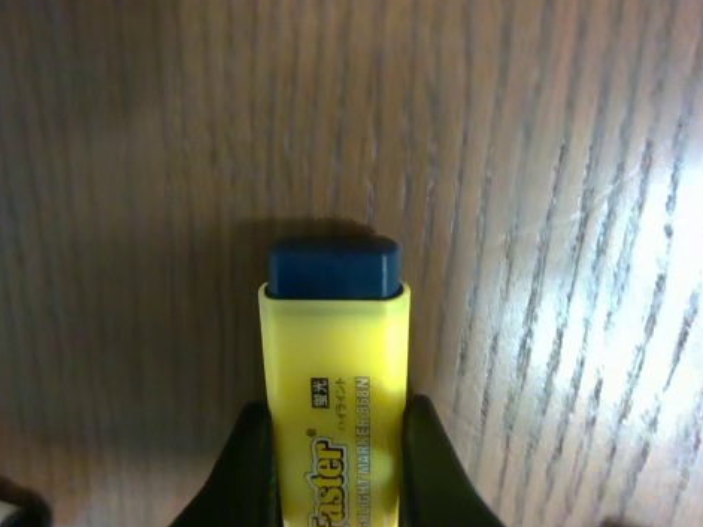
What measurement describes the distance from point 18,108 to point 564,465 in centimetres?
12.4

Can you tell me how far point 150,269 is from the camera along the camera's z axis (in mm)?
92

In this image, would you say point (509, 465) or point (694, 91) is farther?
point (509, 465)

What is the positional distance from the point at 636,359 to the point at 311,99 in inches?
3.00

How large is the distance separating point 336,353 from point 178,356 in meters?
0.038

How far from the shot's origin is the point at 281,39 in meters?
0.079

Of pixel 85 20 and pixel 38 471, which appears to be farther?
pixel 38 471

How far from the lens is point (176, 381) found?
98 millimetres

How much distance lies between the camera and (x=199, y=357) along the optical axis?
0.097 m

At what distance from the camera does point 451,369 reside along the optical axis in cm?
9.4

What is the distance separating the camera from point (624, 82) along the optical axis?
7.8 centimetres

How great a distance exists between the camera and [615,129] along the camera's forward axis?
0.261 ft

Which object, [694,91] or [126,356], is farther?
[126,356]

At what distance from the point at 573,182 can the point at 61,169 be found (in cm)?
9.1

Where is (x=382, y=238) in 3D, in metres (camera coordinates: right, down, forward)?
(0.006, -0.004, 0.085)

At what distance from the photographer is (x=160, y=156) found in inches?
3.39

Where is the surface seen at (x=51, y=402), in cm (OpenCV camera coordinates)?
(-6.4, 2.9, 10.2)

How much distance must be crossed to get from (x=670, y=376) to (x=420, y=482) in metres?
0.057

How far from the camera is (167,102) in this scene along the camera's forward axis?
8.3 cm

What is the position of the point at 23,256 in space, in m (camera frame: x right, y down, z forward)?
(-0.064, -0.001, 0.093)

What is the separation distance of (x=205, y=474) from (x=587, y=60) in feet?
0.354
